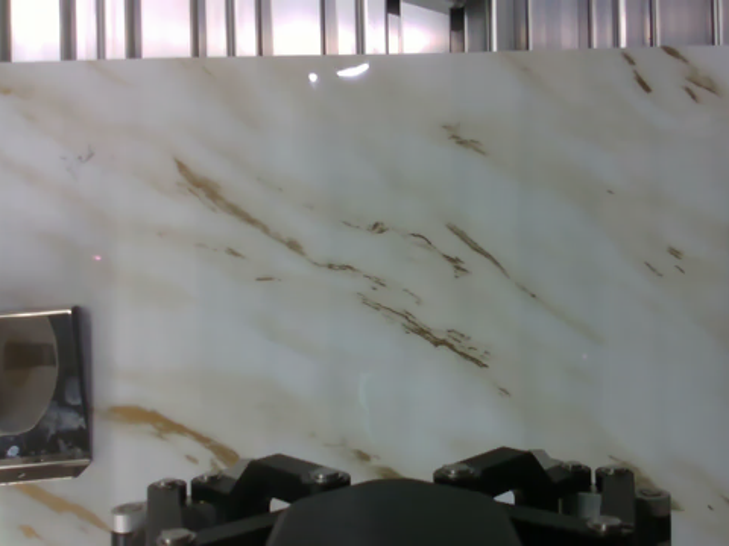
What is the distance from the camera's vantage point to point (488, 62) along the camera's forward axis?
0.424 m

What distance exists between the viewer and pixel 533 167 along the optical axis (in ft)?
1.389

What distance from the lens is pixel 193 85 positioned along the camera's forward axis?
1.413 feet

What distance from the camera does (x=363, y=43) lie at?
43.0 centimetres

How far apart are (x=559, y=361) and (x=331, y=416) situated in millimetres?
146

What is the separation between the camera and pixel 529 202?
16.68 inches

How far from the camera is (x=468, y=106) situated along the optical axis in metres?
0.425

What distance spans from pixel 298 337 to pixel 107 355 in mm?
117

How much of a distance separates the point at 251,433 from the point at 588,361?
0.214 metres

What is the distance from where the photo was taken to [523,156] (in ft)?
1.390

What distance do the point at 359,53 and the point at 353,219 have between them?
10.3cm

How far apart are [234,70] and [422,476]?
27.8 cm

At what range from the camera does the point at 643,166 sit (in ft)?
1.381

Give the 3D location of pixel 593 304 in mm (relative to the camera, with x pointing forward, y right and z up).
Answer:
(422, 143, -19)

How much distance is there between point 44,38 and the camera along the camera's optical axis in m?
0.436

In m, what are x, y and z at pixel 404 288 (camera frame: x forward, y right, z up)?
(0.427, 0.025, -0.010)

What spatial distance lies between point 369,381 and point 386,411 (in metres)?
0.022

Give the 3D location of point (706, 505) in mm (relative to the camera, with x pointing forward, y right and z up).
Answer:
(419, 213, -145)
